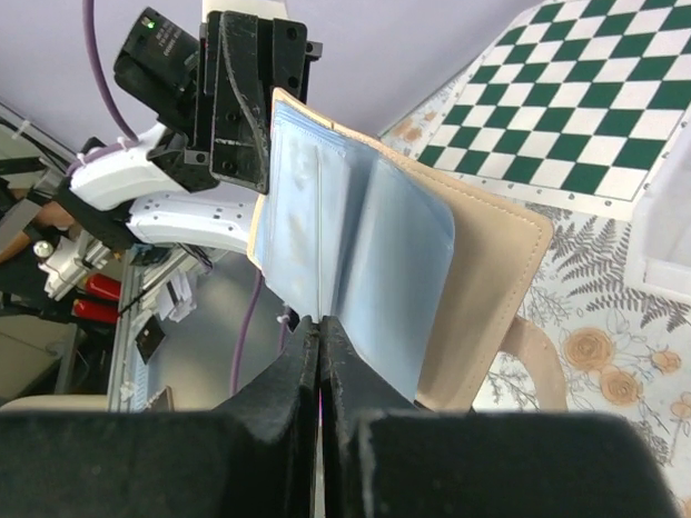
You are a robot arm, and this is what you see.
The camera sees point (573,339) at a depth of 43.2 cm.
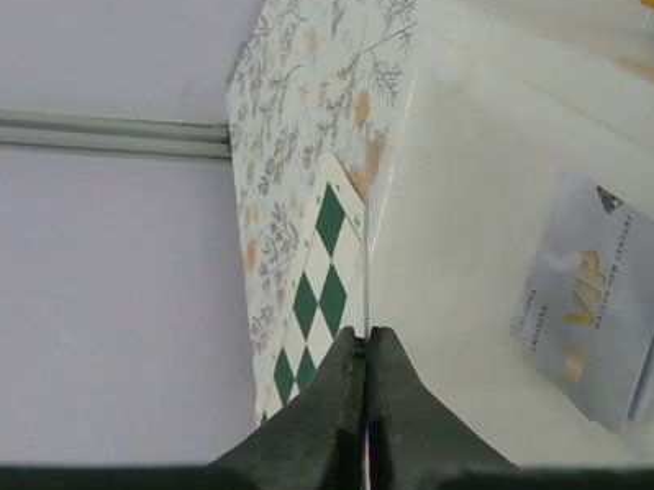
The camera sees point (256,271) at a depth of 62.3 cm.
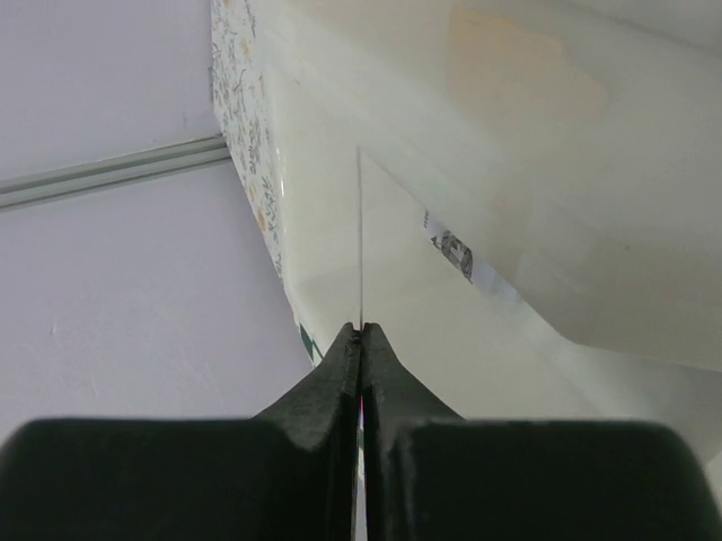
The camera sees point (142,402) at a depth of 60.8 cm.
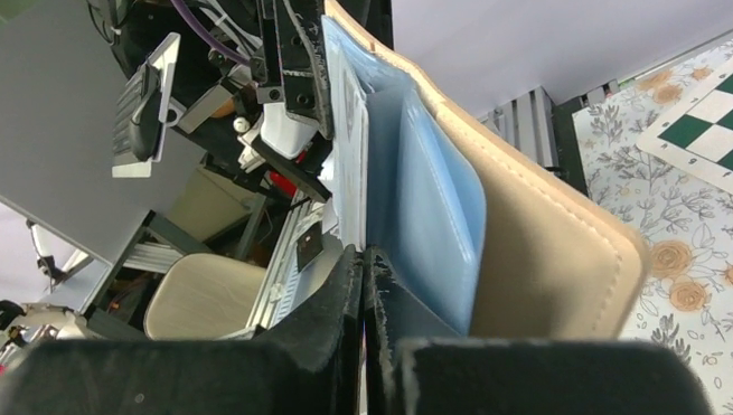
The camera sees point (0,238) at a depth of 268.5 cm.
